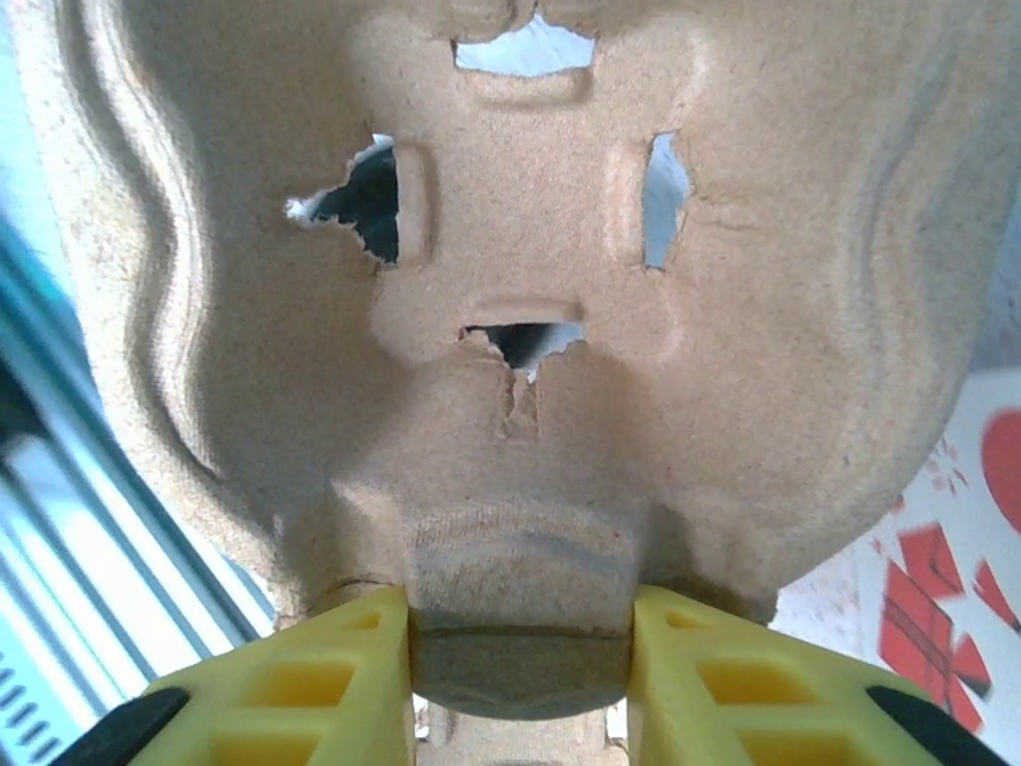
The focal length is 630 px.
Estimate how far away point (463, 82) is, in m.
0.097
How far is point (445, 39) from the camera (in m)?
0.092
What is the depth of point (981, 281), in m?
0.073
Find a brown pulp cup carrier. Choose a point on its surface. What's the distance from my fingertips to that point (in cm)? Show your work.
Where the fingertips would meet: at (522, 621), depth ≈ 9.3 cm
Brown pulp cup carrier: at (756, 390), depth ≈ 8.9 cm
Ahead = object depth - fingertip depth = 8.9 - 9.3 = -0.4 cm
Right of the fingertips ≈ 3.3 cm
Down from the fingertips ≈ -3.4 cm
Total distance = √(ahead² + right² + down²) = √((-0.4)² + 3.3² + (-3.4)²) = 4.8 cm
